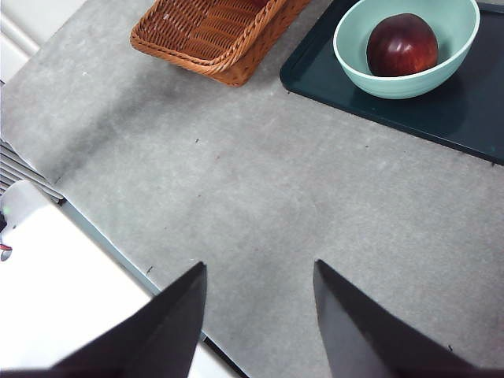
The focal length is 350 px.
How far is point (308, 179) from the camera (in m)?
0.346
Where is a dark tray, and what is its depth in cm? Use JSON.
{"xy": [459, 116], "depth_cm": 31.6}
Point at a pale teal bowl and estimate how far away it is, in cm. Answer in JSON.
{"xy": [453, 19], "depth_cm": 32.3}
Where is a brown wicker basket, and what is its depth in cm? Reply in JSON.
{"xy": [219, 39], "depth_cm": 48.8}
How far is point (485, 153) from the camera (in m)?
0.291
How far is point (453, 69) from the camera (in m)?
0.292
